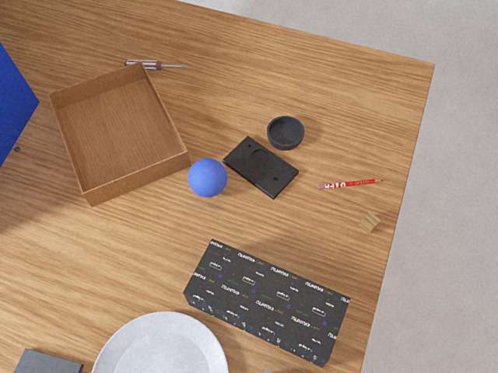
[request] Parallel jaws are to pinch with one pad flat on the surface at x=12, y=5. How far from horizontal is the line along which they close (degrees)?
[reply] 90 deg
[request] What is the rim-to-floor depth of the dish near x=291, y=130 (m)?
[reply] 0.015 metres
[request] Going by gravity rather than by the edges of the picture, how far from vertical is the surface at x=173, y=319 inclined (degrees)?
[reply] 63 deg
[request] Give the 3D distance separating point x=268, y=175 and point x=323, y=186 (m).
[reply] 0.097 metres
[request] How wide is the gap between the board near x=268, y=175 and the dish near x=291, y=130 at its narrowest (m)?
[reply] 0.013 metres
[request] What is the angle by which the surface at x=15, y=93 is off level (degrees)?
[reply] 90 deg
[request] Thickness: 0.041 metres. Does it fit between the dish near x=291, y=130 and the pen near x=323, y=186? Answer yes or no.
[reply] yes
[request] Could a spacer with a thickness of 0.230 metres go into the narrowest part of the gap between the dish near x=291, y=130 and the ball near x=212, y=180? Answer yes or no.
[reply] no
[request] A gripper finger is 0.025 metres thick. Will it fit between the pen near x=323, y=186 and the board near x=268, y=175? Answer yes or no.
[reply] yes
